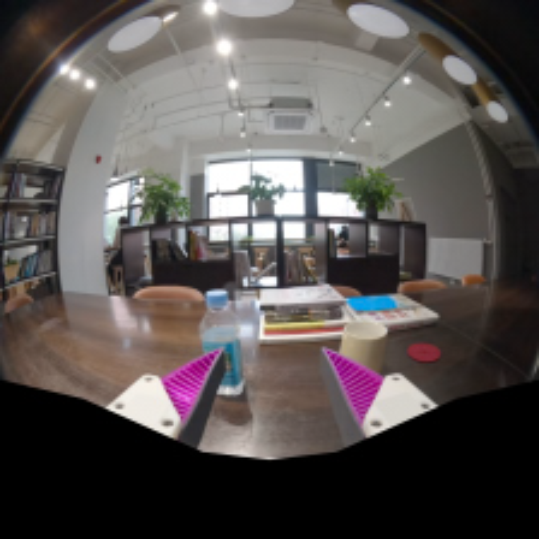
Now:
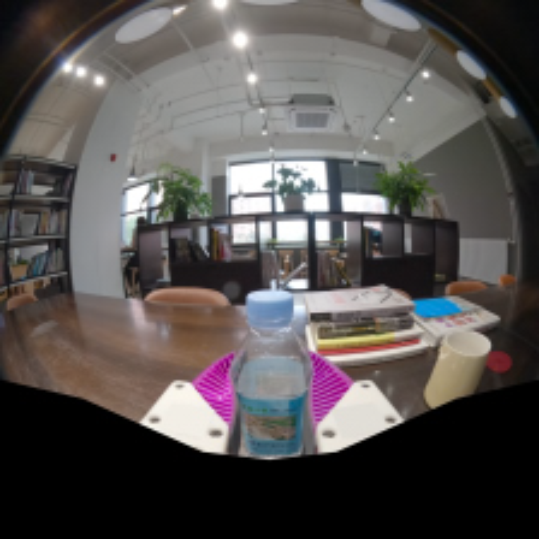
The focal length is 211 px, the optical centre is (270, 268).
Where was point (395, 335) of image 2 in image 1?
[325, 323]
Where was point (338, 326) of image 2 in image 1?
[279, 315]
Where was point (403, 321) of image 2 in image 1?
[333, 313]
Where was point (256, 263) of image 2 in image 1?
[229, 262]
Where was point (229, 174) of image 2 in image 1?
[208, 172]
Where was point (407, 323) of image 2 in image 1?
[337, 314]
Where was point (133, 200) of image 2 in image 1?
[114, 198]
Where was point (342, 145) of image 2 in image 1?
[320, 145]
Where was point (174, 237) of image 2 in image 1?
[155, 238]
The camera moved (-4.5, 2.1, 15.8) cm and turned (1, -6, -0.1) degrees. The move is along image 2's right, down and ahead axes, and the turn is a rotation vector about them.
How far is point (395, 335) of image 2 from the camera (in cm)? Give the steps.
Match in image 1: (325, 323)
Lens distortion: too large to triangulate
Depth by eye: about 32.8 cm
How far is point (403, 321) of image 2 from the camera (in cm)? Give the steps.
Match in image 1: (333, 313)
Lens distortion: too large to triangulate
Depth by eye: about 34.7 cm
